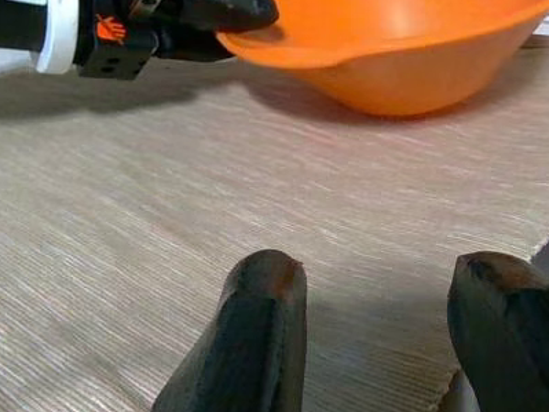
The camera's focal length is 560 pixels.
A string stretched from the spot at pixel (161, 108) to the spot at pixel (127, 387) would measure 174 mm.
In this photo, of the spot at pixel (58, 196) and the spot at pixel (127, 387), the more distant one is the spot at pixel (58, 196).
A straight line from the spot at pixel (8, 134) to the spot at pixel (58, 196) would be 70 mm long.
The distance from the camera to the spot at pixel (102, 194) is 212 mm.
